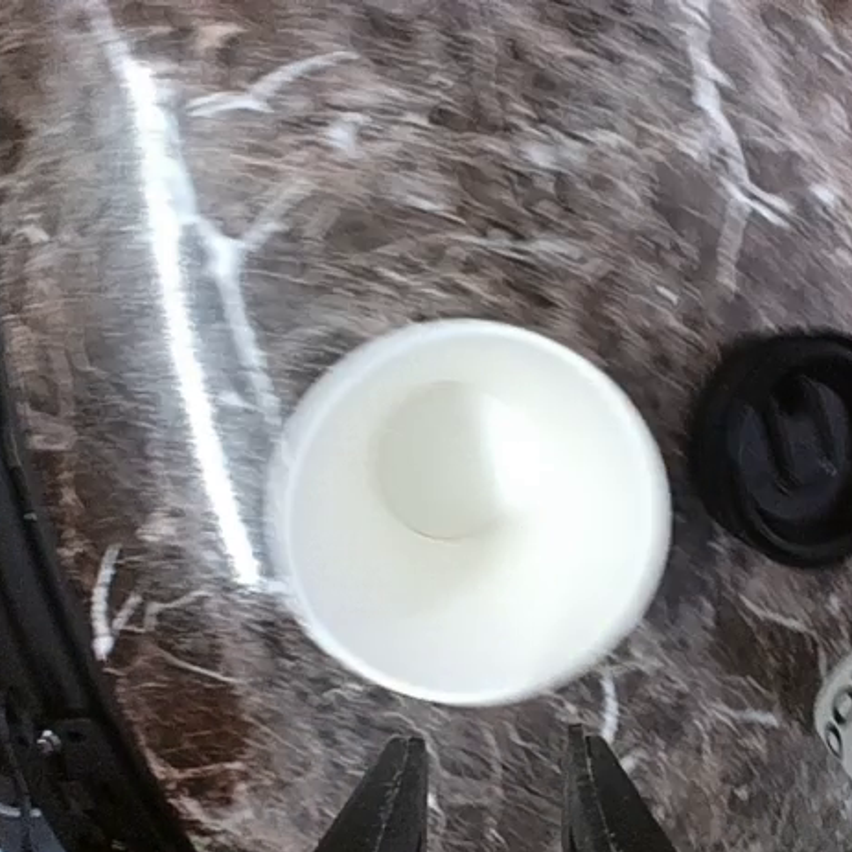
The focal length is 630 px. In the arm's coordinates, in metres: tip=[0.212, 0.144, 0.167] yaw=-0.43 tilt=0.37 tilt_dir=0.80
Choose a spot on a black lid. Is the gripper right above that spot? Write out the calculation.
Black lid: at (801, 427)
Spot straight below the gripper: (467, 641)
Offset right in the picture ~ 0.135 m
Offset up in the picture ~ 0.043 m
Picture right, in the arm's axes = (cos(yaw), sin(yaw)) = (cos(-0.43), sin(-0.43)) = (0.909, -0.417)
Picture up, in the arm's axes = (-sin(yaw), cos(yaw)) = (0.417, 0.909)
Move = offset right * picture right + offset up * picture up = 0.135 * (0.909, -0.417) + 0.043 * (0.417, 0.909) = (0.141, -0.017) m
Target = tip + move = (0.212, 0.144) + (0.141, -0.017) = (0.353, 0.127) m
Distance to move = sqrt(0.141**2 + (-0.017)**2) = 0.142 m
Lined up (within 0.02 m)? 0.142 >= 0.02, so no
